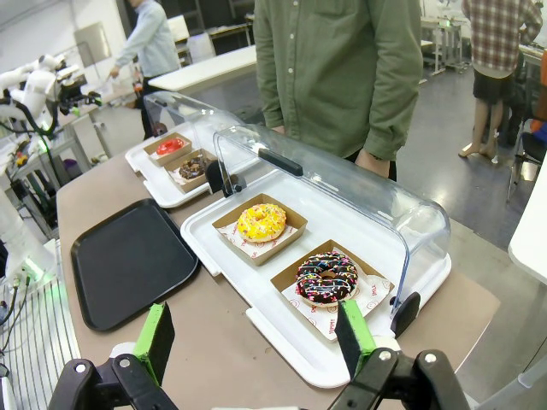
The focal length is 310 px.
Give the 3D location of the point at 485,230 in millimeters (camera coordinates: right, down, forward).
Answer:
(1170, 105, 1439)

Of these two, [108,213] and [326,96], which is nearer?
[326,96]

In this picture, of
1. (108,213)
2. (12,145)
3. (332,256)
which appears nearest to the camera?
(332,256)

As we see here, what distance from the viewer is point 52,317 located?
683 millimetres

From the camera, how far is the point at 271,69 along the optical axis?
772 millimetres

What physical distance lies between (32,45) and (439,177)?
558.9 cm

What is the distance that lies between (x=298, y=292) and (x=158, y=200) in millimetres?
439

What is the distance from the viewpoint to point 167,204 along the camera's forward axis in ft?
2.277

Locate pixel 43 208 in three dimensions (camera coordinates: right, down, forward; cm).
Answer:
(-183.9, -1.9, 198.9)

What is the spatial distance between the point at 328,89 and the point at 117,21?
5041 mm

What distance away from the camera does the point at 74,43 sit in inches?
144.17

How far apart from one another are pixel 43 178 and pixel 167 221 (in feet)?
7.180

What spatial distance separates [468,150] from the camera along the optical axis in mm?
1950

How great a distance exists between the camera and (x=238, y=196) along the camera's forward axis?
0.674 meters

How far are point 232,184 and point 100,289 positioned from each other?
357 mm

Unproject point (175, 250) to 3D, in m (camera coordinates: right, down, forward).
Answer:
(-0.198, 0.080, 0.601)

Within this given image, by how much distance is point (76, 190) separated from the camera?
0.913 metres

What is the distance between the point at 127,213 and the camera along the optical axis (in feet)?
2.432

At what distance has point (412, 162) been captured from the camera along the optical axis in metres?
2.061

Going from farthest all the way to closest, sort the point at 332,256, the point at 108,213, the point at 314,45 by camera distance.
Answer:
the point at 108,213 → the point at 314,45 → the point at 332,256

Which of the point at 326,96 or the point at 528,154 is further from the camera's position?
the point at 528,154

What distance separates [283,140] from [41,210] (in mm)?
2369
